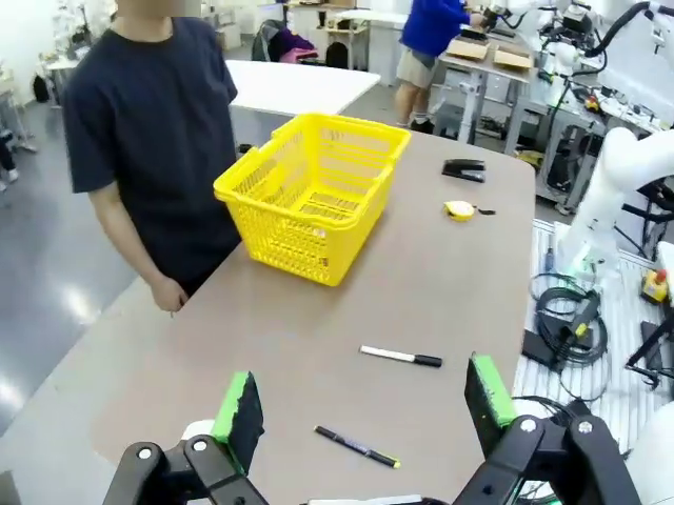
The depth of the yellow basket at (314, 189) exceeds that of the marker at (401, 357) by 30.7 cm.
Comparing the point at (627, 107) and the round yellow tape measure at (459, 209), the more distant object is the point at (627, 107).
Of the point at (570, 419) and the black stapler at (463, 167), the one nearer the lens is the point at (570, 419).
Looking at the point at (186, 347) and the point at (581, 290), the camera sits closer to the point at (186, 347).
